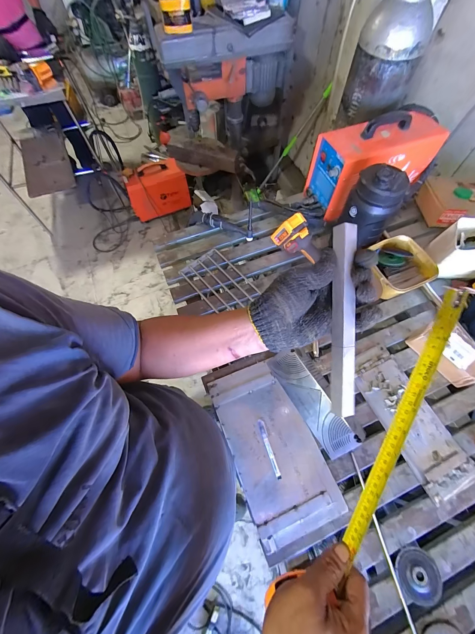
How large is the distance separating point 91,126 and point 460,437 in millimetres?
2880

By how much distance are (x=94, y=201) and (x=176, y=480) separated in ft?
8.13

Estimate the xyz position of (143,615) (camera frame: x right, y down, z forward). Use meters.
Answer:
(-0.095, 0.301, 0.259)

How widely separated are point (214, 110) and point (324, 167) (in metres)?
1.32

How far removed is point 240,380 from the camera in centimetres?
69.8

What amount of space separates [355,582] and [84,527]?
282 millimetres

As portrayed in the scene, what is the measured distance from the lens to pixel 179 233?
0.93 m

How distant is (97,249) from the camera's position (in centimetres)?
195.8

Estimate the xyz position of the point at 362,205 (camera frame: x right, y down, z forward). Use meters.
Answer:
(0.334, -0.299, 0.687)

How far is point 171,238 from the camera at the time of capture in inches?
35.78

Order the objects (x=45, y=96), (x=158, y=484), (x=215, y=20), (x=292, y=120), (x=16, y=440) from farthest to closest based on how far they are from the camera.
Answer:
(x=292, y=120) > (x=45, y=96) > (x=215, y=20) > (x=158, y=484) > (x=16, y=440)

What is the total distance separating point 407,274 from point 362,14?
3.736ft

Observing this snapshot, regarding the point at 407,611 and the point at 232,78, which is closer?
the point at 407,611

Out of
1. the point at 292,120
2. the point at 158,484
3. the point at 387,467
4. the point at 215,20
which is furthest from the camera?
the point at 292,120

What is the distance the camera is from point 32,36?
1.49 metres

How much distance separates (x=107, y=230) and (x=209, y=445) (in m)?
2.11

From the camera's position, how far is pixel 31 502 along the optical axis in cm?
19.1

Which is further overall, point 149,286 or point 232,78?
point 149,286

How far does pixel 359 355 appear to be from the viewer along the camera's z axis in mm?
725

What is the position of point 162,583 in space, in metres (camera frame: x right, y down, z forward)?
(-0.081, 0.287, 0.278)

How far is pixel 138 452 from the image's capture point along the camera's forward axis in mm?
317

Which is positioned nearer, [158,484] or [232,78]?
[158,484]

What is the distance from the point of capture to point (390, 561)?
0.53 m
